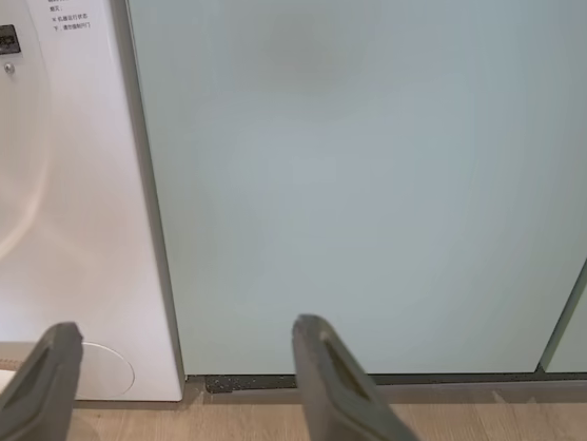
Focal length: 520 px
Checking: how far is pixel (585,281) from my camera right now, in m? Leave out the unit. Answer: 0.575
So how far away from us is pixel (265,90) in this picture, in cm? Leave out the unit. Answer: 42.7
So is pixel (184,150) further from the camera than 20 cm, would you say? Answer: Yep.
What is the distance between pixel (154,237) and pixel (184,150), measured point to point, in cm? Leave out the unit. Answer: 10.0
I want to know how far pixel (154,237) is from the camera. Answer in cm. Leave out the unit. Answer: 49.5
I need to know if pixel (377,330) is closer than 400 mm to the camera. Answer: Nope.
